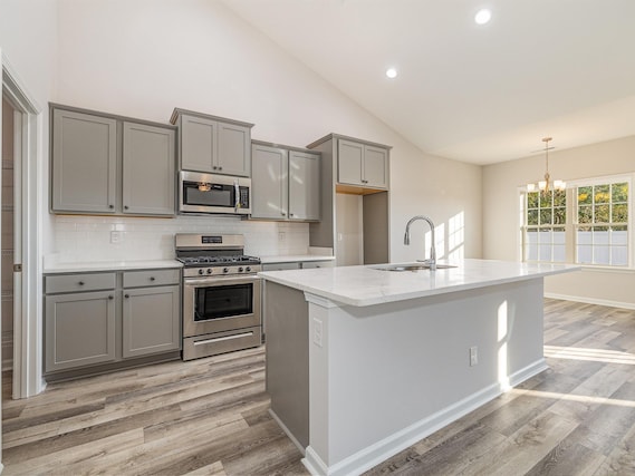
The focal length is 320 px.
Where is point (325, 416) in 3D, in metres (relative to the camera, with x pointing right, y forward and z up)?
(0.04, 1.52, -0.85)

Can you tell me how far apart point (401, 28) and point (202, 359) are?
13.7 feet

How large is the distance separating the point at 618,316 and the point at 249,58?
6.30m

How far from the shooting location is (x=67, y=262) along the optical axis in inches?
119

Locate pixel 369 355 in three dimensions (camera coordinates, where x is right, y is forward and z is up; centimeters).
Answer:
(27, 165, -61)

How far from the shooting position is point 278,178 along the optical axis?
12.8 ft

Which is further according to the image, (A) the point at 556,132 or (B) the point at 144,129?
(A) the point at 556,132

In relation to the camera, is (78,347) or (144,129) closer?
(78,347)

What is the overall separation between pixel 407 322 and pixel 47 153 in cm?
311

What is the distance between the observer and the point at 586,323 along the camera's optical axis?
4161mm

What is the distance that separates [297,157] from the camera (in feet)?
13.3

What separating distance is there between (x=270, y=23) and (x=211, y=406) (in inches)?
173

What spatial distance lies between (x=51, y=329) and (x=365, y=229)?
374 cm

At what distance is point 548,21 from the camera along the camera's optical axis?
313cm

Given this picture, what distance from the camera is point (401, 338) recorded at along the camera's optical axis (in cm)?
178

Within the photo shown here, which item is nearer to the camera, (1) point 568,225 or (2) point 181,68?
(2) point 181,68

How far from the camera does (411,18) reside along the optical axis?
11.6ft

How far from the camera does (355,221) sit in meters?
4.89

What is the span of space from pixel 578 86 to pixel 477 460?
4185mm

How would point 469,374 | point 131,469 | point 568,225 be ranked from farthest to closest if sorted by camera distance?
point 568,225, point 469,374, point 131,469

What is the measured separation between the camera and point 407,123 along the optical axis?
17.2 feet

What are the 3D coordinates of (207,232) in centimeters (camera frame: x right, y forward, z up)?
(-128, 373, 6)

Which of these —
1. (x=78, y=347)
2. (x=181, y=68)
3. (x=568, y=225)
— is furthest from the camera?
(x=568, y=225)
